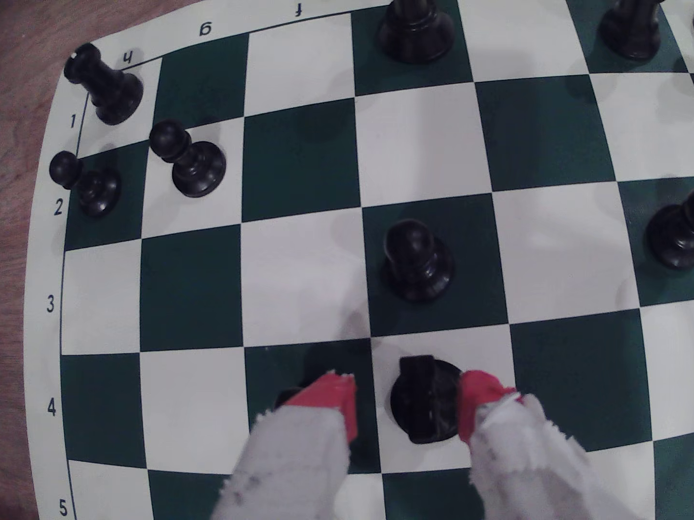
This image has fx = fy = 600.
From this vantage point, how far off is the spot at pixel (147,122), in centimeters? About 19.8 cm.
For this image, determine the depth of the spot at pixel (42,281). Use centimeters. The spot at pixel (42,281) sits about 19.2 cm away.
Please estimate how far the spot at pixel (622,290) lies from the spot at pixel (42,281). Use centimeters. Roughly 19.5 cm.
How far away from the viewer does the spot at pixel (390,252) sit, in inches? I'd estimate 5.5 in.
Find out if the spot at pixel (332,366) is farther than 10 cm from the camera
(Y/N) Y
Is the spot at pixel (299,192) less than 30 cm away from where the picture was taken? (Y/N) Y
